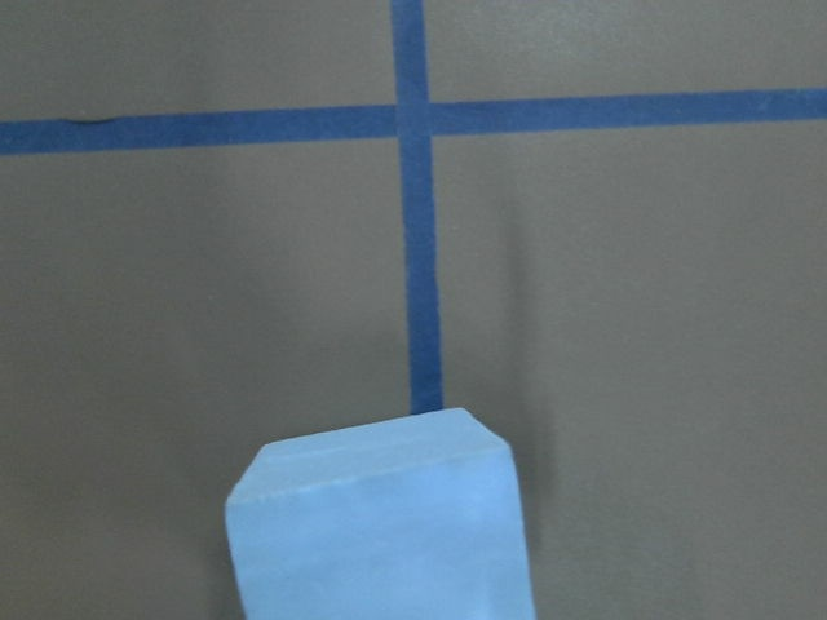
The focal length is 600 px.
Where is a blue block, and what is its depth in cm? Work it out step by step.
Location: (383, 519)
Endpoints: (230, 547), (520, 510)
Size in the image = √((520 − 230)² + (547 − 510)²) = 292 px
Real size ≈ 5.9 cm
Distance = focal length × real size ÷ size in the image = 600 × 5.9 ÷ 292 = 12.1 cm
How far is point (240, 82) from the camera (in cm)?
17.7
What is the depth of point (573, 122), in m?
0.183
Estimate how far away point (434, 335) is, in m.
0.181
